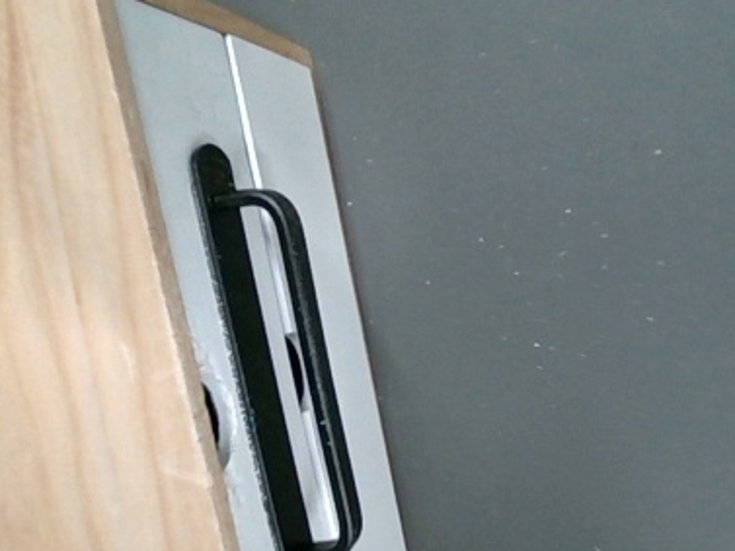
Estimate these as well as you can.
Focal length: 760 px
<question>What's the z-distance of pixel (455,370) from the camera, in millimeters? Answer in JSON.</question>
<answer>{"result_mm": 470}</answer>
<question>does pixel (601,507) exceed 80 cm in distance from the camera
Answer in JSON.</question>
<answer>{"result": false}</answer>
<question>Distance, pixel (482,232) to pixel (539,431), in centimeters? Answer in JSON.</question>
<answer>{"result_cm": 12.8}</answer>
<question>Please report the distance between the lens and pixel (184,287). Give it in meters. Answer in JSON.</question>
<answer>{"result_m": 0.296}</answer>
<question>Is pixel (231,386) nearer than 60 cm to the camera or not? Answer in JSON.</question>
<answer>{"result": true}</answer>
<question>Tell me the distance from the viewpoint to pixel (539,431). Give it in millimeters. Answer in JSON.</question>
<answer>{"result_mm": 458}</answer>
